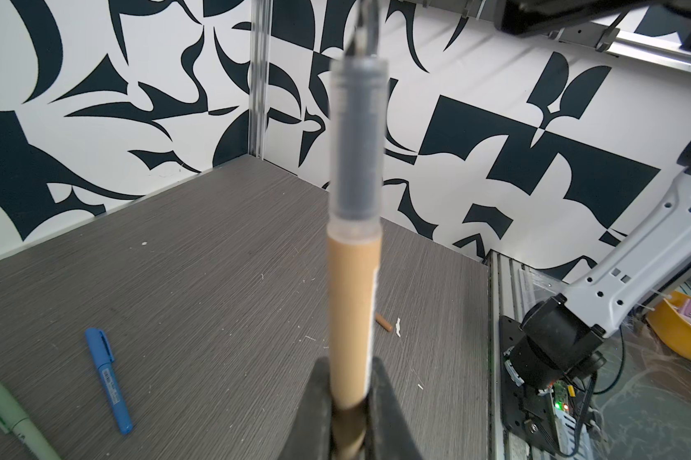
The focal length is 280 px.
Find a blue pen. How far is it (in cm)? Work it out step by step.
Position in the image: (95, 335)
Opposite edges: (93, 327), (127, 433)
Size in pixels = √((127 - 93)² + (433 - 327)²) = 111 px
Real size ≈ 13.4 cm
Distance = focal length × real size / size in pixels = 280 × 13.4 / 111 = 33.8 cm
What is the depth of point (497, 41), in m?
0.534
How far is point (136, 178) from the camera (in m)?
0.573
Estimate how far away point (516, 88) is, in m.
0.552
